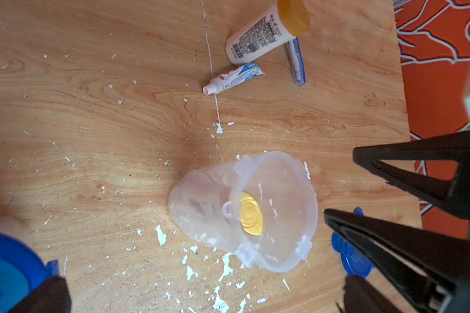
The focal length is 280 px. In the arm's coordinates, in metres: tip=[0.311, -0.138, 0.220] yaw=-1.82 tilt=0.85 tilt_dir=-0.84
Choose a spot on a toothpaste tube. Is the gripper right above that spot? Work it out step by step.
Toothpaste tube: pixel (248, 70)
Where the gripper would land: (91, 229)
Offset right in the image ≈ 0.182 m
Offset up in the image ≈ 0.184 m
Image right, in the arm's axes = (cos(yaw), sin(yaw)) = (cos(-1.82), sin(-1.82)) = (-0.247, -0.969)
Image up, in the arm's axes = (-sin(yaw), cos(yaw)) = (0.969, -0.247)
Move = offset right · image right + offset up · image up = 0.182 · (-0.247, -0.969) + 0.184 · (0.969, -0.247) = (0.133, -0.222) m
Target = tip + move = (0.311, -0.138) + (0.133, -0.222) = (0.444, -0.360) m
Distance to move = √(0.133² + (-0.222)²) = 0.259 m
Lined up (within 0.02 m)? 0.259 ≥ 0.02, so no
